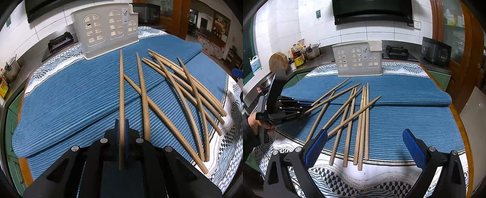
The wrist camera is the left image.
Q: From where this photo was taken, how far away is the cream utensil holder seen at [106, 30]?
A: 189 millimetres
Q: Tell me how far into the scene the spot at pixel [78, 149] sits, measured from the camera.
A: 66 millimetres
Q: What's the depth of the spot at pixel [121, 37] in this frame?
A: 230 millimetres
